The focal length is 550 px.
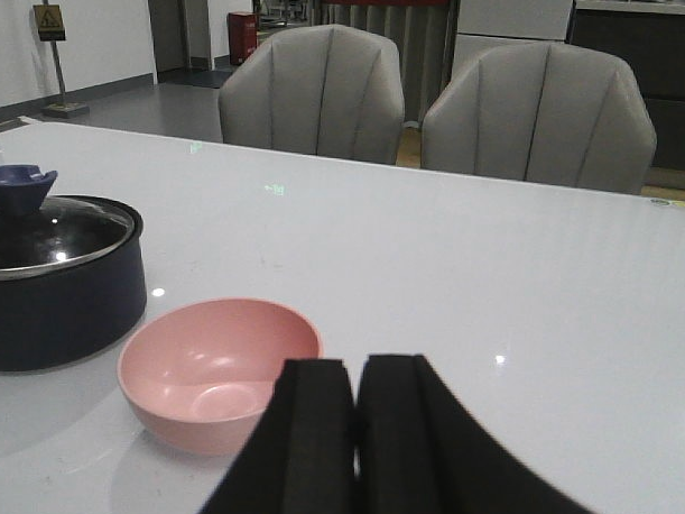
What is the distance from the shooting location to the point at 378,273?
1.961 feet

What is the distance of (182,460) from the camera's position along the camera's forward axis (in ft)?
1.197

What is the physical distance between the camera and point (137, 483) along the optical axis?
1.143 feet

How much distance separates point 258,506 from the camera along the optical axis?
71 mm

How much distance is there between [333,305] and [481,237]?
24.5 cm

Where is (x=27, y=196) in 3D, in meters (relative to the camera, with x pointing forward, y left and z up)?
(0.428, 0.243, 0.046)

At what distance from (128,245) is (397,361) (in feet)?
1.254

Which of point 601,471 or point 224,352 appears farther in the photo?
point 224,352

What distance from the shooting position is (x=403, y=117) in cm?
125.5

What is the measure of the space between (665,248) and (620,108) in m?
0.550

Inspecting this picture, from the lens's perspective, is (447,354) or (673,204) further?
(673,204)

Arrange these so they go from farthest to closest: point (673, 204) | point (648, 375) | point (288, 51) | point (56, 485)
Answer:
point (288, 51)
point (673, 204)
point (648, 375)
point (56, 485)

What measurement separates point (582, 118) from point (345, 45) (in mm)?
582

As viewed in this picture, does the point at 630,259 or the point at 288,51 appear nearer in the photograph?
the point at 630,259

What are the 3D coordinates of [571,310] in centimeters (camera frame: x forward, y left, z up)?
(54.6, -22.4, -5.2)

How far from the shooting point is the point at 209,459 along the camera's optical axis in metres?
0.366

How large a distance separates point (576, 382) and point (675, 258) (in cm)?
30.3

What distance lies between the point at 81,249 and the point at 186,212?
306mm

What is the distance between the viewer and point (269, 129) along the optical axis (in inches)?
56.29

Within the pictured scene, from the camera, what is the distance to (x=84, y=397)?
1.356 feet

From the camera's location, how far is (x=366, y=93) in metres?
1.325

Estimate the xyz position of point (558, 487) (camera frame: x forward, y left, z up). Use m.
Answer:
(0.356, -0.137, -0.146)

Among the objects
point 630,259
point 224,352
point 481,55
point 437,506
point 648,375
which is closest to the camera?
point 437,506
